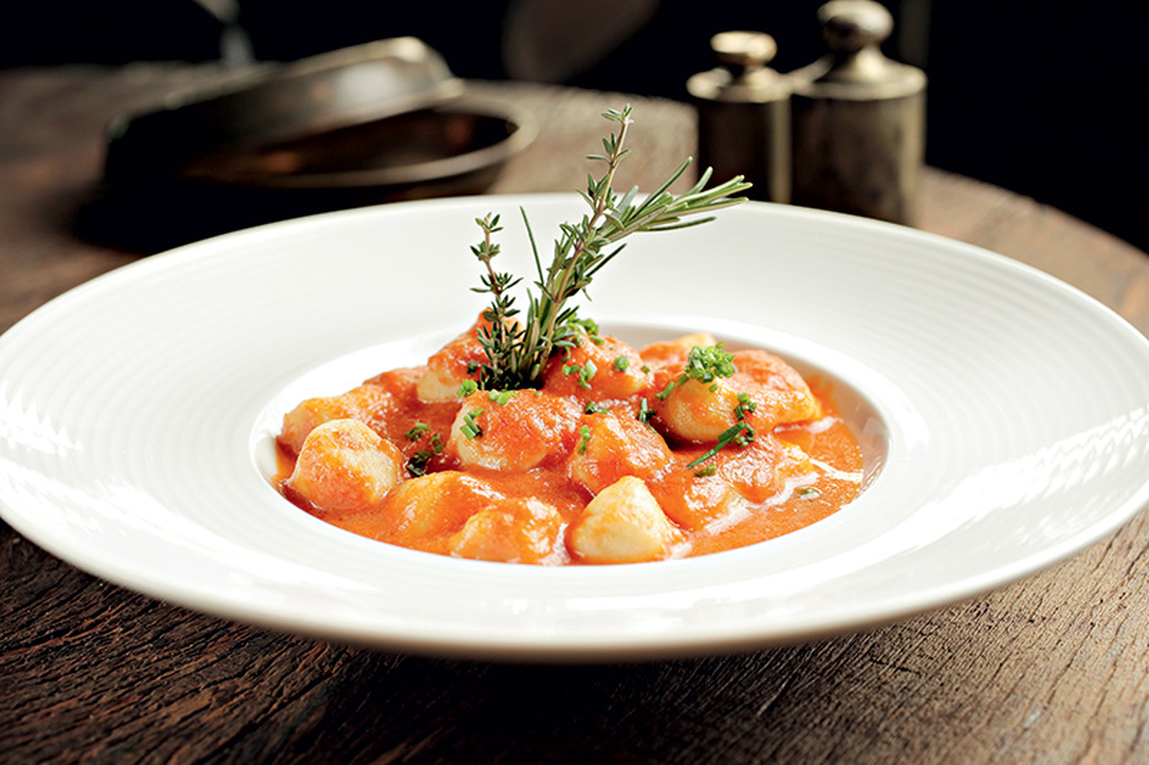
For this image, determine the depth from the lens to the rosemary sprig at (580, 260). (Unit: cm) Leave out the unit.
41.1
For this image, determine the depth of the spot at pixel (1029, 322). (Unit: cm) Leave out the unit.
43.4
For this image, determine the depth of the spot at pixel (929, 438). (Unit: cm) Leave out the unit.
40.1
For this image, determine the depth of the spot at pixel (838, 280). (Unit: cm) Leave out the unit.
47.6
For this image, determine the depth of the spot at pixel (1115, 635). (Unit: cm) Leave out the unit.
36.3
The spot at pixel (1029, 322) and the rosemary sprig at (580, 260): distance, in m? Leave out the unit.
0.110
